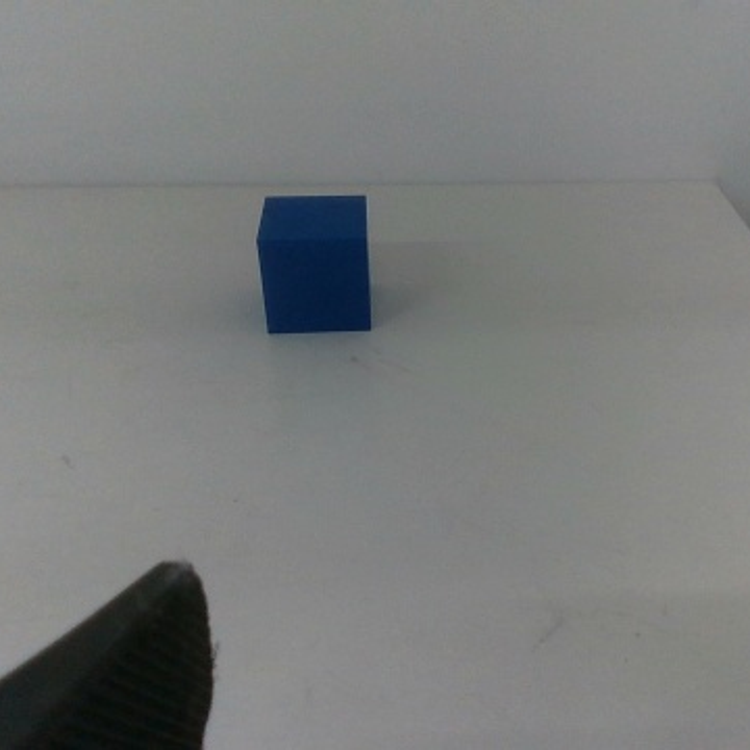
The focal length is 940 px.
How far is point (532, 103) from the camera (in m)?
0.626
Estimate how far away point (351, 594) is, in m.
0.322
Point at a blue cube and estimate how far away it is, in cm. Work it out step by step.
Pixel: (315, 226)
Endpoints: (311, 197), (316, 330)
Span in the image = sqrt((316 - 311)**2 + (330 - 197)**2) = 133 px
Real span ~ 6.8 cm
Depth = focal length * real span / span in the image = 940 * 6.8 / 133 = 48.1 cm
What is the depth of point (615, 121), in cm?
63.5
